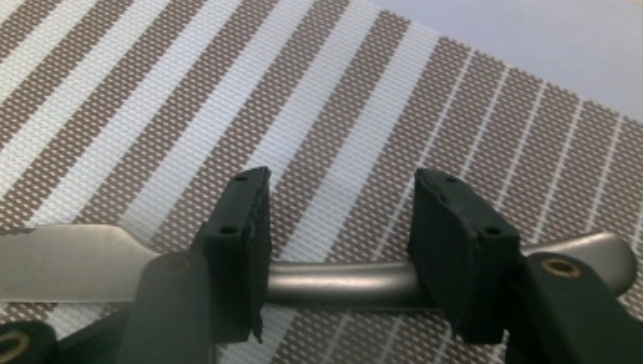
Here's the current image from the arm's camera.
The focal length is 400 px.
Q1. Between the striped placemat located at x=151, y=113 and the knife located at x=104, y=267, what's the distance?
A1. 5.4 centimeters

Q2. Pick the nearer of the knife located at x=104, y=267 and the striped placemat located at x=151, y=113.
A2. the knife

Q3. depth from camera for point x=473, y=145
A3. 12.3 centimeters

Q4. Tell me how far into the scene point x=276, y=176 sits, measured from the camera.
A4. 11.7 centimeters

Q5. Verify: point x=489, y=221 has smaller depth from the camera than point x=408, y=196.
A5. yes

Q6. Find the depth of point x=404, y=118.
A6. 12.5 centimeters

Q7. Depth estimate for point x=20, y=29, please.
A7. 13.0 centimeters

